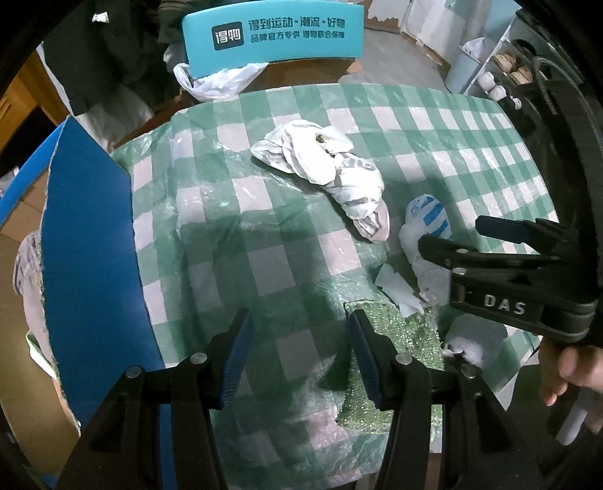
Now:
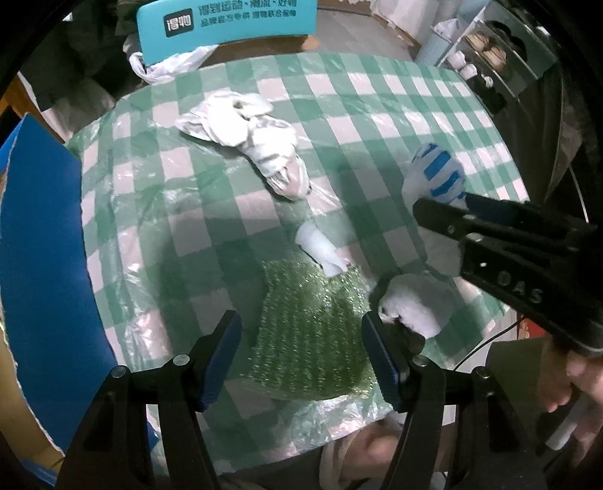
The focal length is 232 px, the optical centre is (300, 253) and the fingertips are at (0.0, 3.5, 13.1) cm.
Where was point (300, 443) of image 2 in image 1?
[365, 467]
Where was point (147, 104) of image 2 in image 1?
[210, 123]
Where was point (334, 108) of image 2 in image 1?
[400, 145]
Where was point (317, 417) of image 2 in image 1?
[383, 444]
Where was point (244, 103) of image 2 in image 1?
[326, 136]
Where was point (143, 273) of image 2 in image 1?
[221, 312]
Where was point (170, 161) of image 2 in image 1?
[244, 190]
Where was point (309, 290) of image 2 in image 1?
[394, 332]
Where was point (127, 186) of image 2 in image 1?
[197, 214]
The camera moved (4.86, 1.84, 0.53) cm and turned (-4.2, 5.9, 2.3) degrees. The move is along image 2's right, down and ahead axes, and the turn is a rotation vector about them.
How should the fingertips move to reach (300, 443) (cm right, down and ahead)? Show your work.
Match in image 1: (365, 467)
Lens distortion: too large to triangulate
Depth by eye ≈ 14.1 cm
Right of the camera ≈ 0.1 cm
Down from the camera ≈ 15.3 cm
Offset = (right, down, depth) − fingertips = (0.1, 15.3, 14.1) − (0.0, 3.5, 13.1) = (0.1, 11.8, 1.0) cm
Would the fingertips close on that exact spot? no
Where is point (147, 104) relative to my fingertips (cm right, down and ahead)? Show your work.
Match in image 1: (210, 123)
Lens distortion: too large to triangulate
Depth by eye ≈ 16.8 cm
Right of the camera ≈ -16.3 cm
Down from the camera ≈ -16.0 cm
Offset = (right, down, depth) − fingertips = (-16.3, -16.0, 16.8) − (0.0, 3.5, 13.1) = (-16.3, -19.5, 3.7) cm
Would the fingertips close on that exact spot? no
